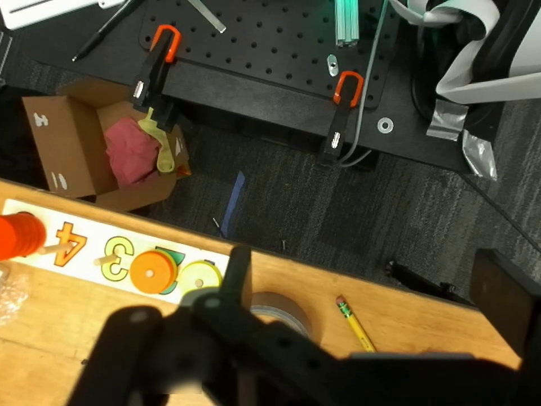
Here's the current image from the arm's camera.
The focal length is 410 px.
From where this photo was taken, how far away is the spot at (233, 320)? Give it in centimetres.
Approximately 11 centimetres.

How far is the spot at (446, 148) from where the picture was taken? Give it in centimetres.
Around 52 centimetres.

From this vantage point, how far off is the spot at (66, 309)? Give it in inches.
Maybe 15 inches.

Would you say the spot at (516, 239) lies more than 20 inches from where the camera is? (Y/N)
Y.

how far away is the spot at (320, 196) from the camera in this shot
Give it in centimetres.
Looks like 139 centimetres.

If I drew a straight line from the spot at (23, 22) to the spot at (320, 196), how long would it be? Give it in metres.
Approximately 1.01 metres.

